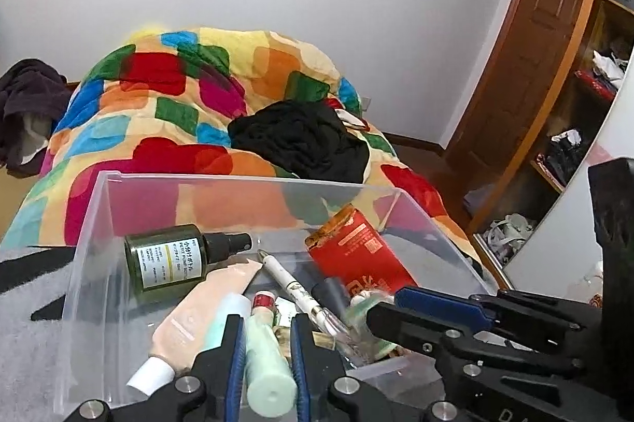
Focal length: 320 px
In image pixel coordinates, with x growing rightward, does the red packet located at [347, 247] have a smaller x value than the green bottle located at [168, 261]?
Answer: No
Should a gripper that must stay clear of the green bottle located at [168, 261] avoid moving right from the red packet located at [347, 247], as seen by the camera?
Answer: No
